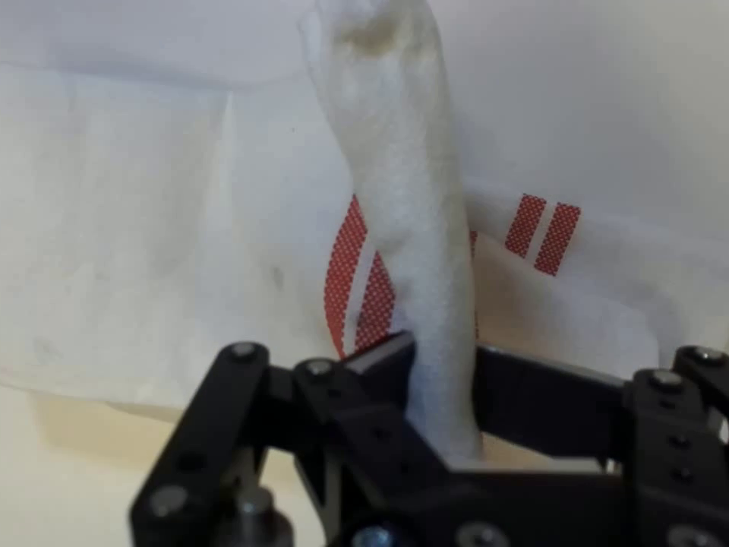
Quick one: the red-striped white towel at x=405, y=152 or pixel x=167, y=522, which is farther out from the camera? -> red-striped white towel at x=405, y=152
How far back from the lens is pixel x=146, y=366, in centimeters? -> 26.7
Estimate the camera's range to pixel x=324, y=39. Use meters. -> 0.137
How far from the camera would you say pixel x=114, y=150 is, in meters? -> 0.256
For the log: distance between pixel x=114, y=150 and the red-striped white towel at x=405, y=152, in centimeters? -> 17.2
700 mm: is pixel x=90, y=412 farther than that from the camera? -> No.
